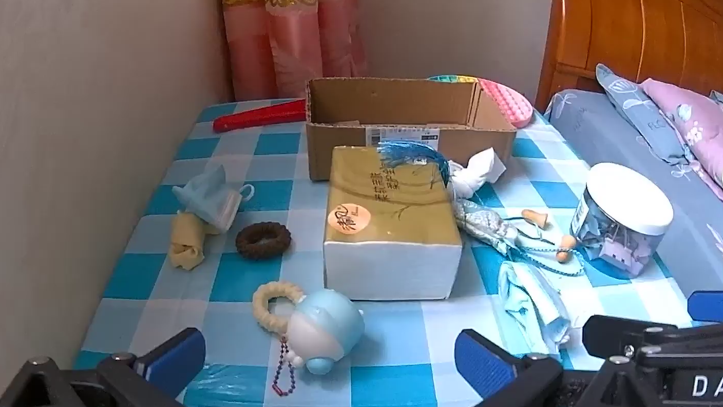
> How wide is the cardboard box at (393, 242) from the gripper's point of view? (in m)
around 0.091 m
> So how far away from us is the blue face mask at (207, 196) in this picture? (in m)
around 0.312 m
